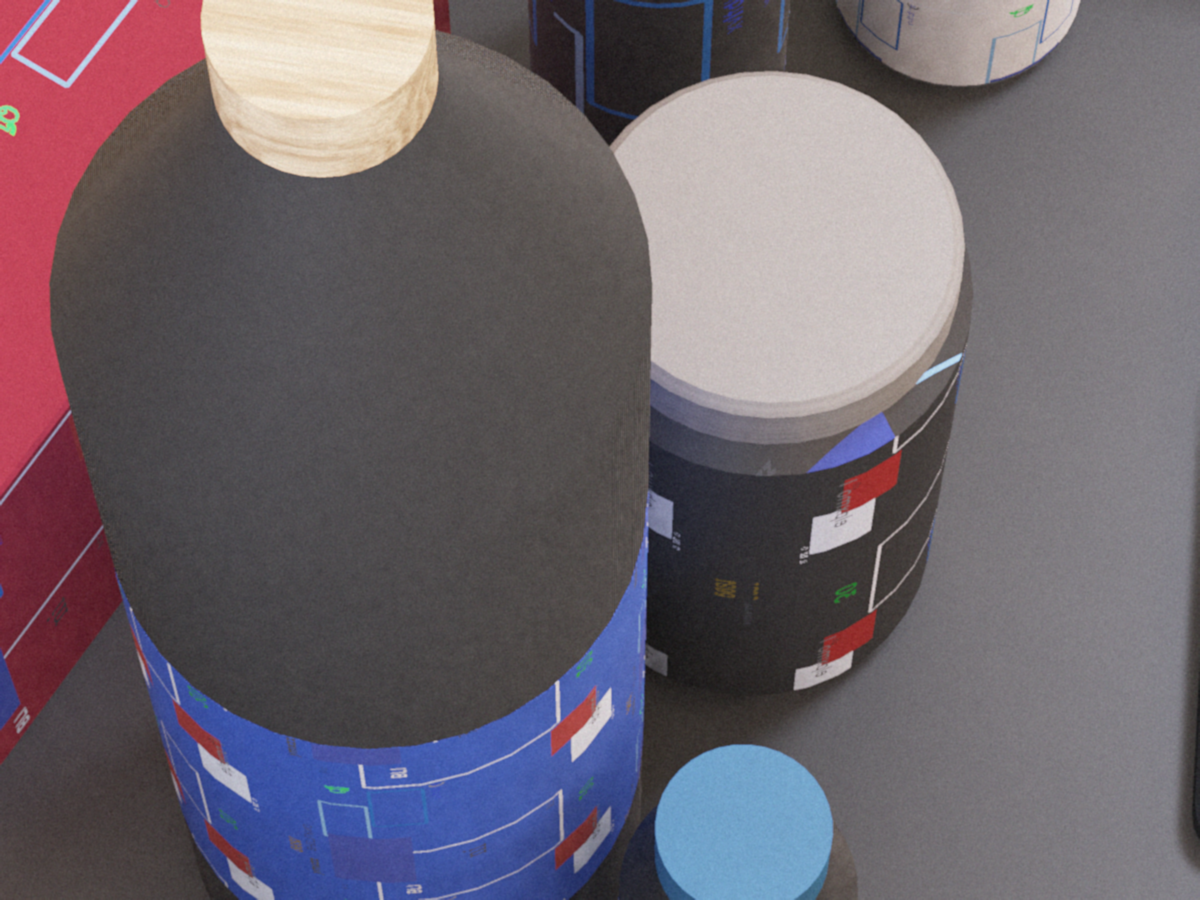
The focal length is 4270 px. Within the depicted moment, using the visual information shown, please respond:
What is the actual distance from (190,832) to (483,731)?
0.437ft

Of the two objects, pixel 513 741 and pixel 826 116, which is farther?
pixel 826 116

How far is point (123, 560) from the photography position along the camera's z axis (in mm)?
658

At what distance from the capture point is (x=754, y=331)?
0.728 meters

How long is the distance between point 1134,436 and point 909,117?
0.085 meters

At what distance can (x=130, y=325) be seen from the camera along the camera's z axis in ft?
1.960

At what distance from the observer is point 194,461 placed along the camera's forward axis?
60.0cm

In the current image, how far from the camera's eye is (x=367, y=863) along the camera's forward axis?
28.67 inches

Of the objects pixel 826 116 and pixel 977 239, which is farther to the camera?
pixel 977 239

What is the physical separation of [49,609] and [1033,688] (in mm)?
194

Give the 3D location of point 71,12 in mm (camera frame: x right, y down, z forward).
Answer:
(-99, -82, 798)

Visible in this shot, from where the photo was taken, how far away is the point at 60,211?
2.562ft

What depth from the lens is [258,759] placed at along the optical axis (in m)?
0.693

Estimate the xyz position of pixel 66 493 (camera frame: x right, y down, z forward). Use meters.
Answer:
(-0.099, 0.008, 0.789)

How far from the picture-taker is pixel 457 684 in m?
0.655

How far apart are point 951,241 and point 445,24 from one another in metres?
0.149

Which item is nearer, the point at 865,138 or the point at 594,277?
the point at 594,277

